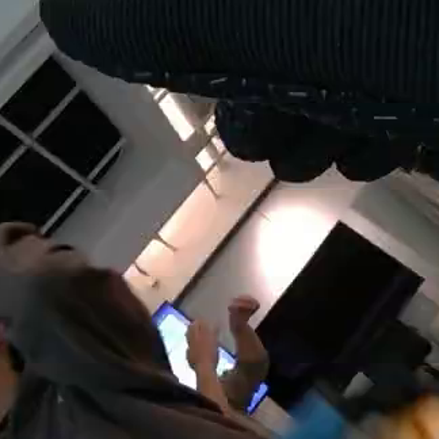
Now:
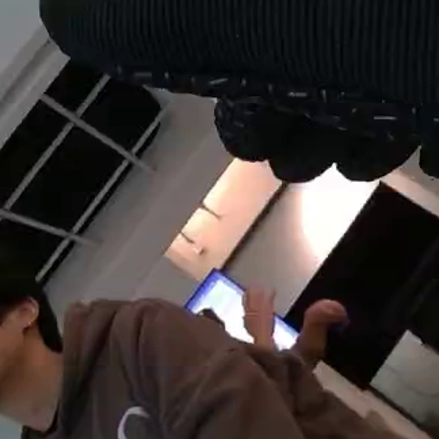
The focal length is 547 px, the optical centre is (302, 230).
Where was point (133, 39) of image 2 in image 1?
on the gripper
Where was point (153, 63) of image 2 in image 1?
on the gripper
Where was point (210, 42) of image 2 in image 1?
on the gripper
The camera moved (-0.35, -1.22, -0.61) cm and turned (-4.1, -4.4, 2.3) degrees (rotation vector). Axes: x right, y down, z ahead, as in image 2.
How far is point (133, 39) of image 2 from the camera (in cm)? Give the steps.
In image 1: it moves with the camera, so can't triangulate
Estimated depth ≈ 8.0 cm
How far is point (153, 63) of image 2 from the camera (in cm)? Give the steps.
In image 1: it moves with the camera, so can't triangulate
Estimated depth ≈ 8.1 cm
